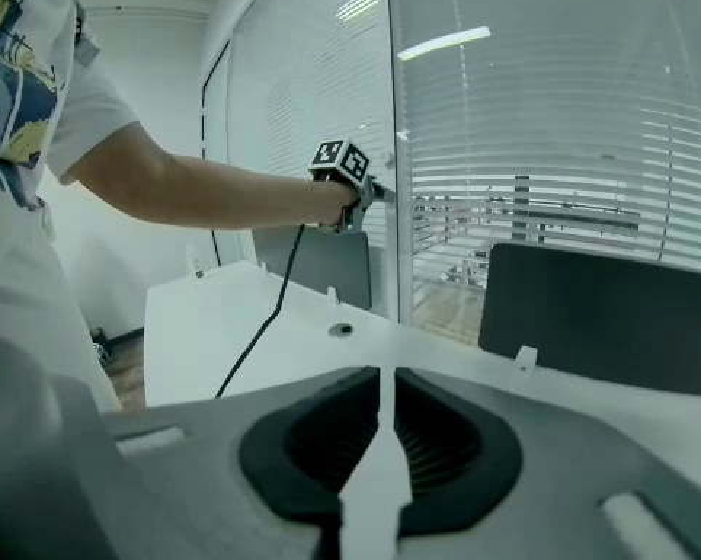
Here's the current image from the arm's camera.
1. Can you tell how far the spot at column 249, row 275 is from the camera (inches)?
I'd say 42.5 inches.
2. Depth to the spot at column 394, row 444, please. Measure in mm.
290 millimetres.
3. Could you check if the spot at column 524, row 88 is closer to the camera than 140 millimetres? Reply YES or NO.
NO
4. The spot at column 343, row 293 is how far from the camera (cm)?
The spot at column 343, row 293 sits about 69.5 centimetres away.
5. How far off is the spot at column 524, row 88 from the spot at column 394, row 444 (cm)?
Looks like 63.7 centimetres.
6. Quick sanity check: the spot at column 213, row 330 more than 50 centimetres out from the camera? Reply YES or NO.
YES
